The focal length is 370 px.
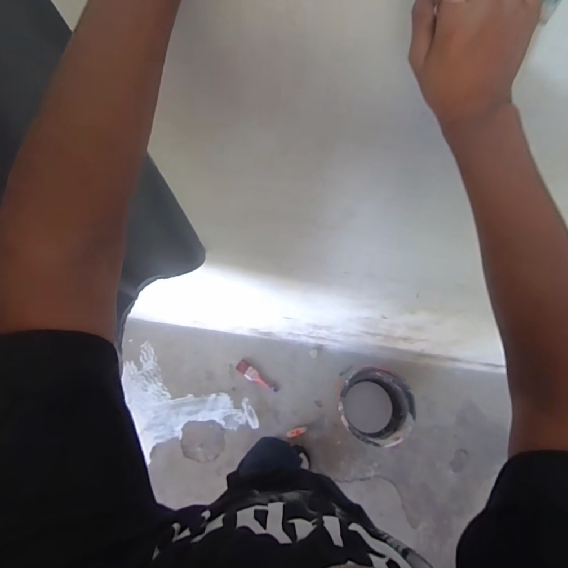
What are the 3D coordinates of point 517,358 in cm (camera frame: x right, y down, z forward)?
(19.3, 6.1, 30.8)

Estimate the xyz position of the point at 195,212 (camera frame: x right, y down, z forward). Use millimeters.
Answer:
(-168, -135, 705)

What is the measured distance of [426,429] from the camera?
1.457m

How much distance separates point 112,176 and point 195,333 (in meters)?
1.384

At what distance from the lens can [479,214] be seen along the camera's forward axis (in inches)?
13.13

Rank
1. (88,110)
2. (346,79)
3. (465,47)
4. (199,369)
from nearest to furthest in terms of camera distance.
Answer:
(88,110) → (465,47) → (346,79) → (199,369)

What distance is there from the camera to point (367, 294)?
1.014m

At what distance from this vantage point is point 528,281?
0.968ft

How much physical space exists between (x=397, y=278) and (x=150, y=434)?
3.776ft

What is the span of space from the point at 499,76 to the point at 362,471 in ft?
4.711

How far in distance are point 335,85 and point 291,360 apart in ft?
4.151

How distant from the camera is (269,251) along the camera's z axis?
823 millimetres

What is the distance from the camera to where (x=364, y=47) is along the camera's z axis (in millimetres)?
356

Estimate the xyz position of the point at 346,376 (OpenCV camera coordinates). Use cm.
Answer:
(22.8, 33.7, 135.7)

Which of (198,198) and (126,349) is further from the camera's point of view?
(126,349)

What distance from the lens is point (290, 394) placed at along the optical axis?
59.04 inches

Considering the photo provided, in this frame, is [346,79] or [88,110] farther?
[346,79]

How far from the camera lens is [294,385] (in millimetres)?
1517

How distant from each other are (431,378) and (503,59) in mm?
1372

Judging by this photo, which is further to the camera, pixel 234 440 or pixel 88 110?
pixel 234 440

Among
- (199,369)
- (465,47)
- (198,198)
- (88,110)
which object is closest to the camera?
(88,110)

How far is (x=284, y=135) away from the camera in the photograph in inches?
19.60

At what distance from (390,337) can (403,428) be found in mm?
330
